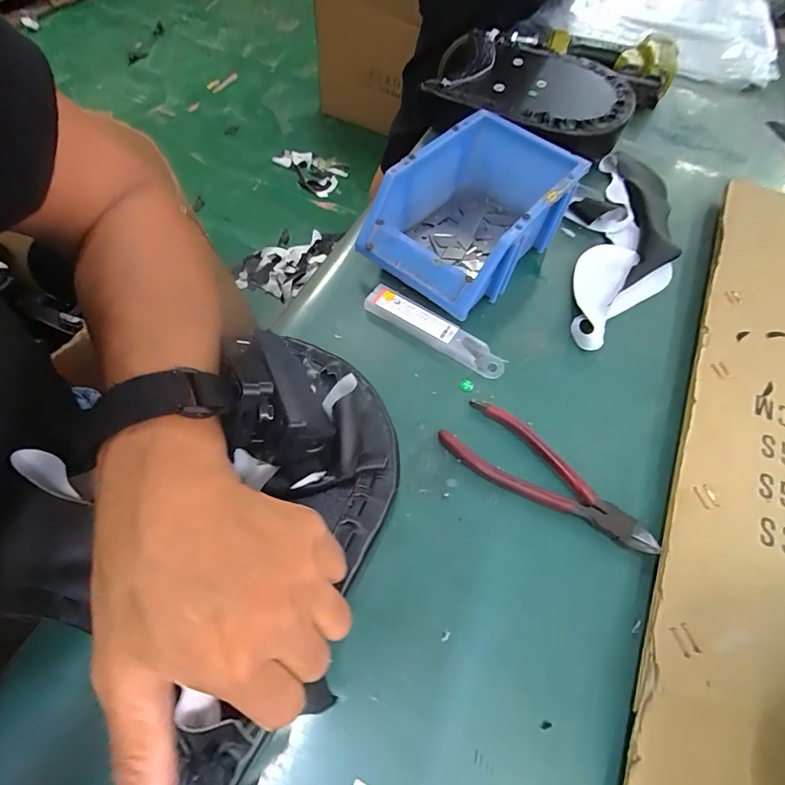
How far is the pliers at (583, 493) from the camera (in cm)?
30.5
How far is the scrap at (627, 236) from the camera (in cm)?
43.3
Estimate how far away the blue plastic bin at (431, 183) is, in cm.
39.0
